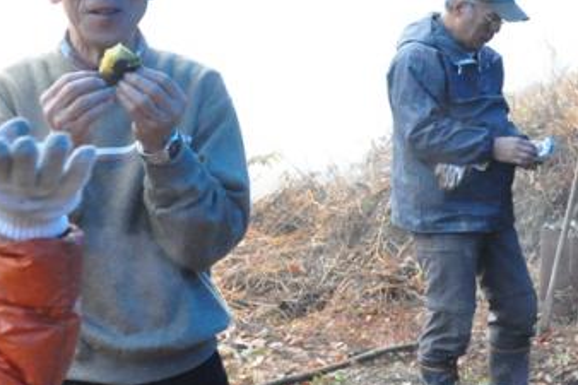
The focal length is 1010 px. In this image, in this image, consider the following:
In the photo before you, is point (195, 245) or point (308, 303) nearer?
point (195, 245)

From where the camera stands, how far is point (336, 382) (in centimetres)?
609

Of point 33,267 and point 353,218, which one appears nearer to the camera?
point 33,267

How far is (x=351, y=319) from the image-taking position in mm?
7553

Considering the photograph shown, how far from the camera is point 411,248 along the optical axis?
27.4 ft

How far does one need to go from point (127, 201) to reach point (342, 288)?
5.74m

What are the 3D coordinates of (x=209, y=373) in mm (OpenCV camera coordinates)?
(-189, 422, 2402)

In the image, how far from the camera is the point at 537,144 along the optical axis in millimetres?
4539

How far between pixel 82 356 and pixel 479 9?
289 centimetres

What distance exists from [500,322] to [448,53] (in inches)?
49.8

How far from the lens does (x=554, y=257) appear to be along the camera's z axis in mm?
7180

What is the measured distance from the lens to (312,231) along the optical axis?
352 inches

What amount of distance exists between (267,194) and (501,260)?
208 inches

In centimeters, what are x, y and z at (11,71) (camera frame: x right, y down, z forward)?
(-66, -29, 234)

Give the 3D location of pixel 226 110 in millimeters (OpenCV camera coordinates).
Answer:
(-150, -197, 2421)

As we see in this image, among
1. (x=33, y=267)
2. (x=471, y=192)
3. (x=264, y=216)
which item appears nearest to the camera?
(x=33, y=267)

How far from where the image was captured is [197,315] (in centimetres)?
230

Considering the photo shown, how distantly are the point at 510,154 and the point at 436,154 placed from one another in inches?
12.2

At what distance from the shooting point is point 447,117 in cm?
466

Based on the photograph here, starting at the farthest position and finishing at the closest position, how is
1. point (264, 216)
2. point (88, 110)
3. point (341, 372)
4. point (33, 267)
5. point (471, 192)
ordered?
point (264, 216), point (341, 372), point (471, 192), point (88, 110), point (33, 267)

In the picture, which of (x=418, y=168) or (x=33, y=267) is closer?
(x=33, y=267)

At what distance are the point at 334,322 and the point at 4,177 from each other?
6336 millimetres

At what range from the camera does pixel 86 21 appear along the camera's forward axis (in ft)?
7.55
